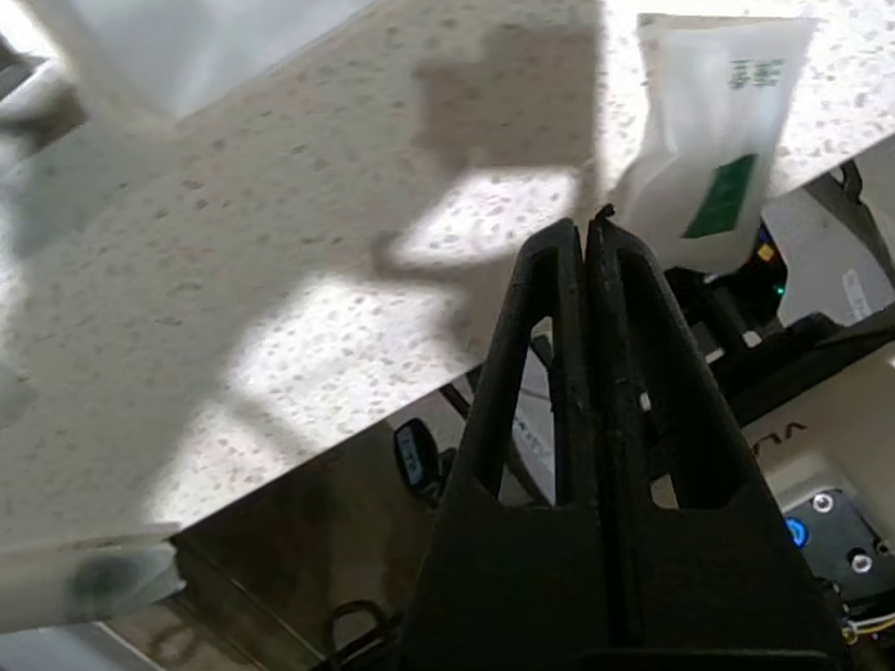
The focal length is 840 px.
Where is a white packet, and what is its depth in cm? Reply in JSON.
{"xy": [721, 62], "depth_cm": 25.7}
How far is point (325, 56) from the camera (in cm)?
25.7
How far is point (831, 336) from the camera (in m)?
0.452
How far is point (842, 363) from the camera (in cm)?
42.1
